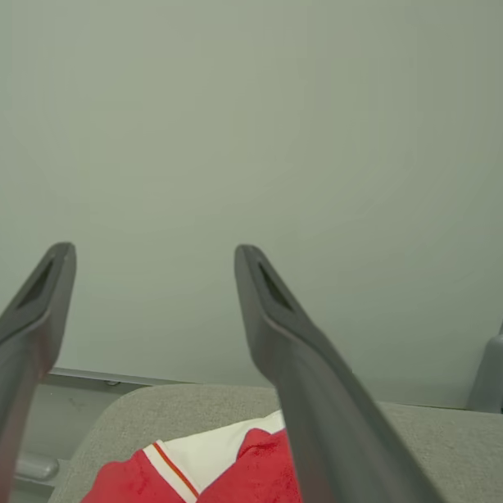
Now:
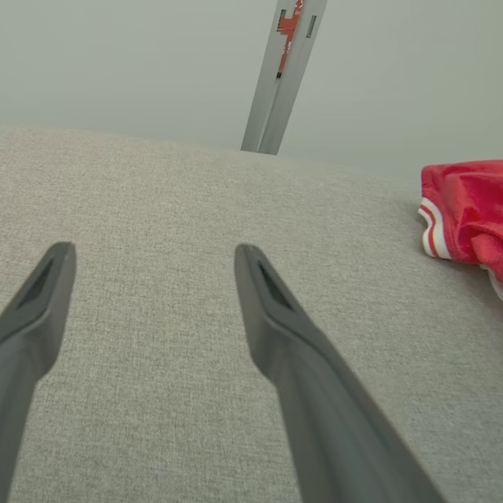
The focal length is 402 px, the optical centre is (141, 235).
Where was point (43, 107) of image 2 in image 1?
[223, 294]
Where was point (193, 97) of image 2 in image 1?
[427, 272]
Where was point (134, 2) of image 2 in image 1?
[340, 176]
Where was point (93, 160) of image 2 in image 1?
out of view
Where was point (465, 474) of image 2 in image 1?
out of view
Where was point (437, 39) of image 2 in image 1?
out of view
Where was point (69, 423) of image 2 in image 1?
out of view
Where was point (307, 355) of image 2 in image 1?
on the gripper
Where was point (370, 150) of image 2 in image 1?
out of view
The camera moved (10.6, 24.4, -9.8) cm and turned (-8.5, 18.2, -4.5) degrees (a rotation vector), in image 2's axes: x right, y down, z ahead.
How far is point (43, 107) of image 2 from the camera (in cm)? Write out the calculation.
In image 1: (223, 294)
Lens distortion: small
Corrected for the turn = (223, 294) rotated by (8.5, -18.2, 4.5) degrees = (91, 234)
Disparity in y = 234 - 107 = 127 px
Pixels from centre = 234 - 235 = -1 px
Depth = (focal length * move down - pixels from centre * move ahead) / disparity = (402 * 24.4 - (-1) * (-9.8)) / 127 = (9808.8 - 9.8) / 127 = 9799 / 127 = 77.2 cm
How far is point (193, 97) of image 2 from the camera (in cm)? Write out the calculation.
In image 1: (427, 272)
Lens distortion: too large to triangulate
Estimated depth ~ 74.5 cm
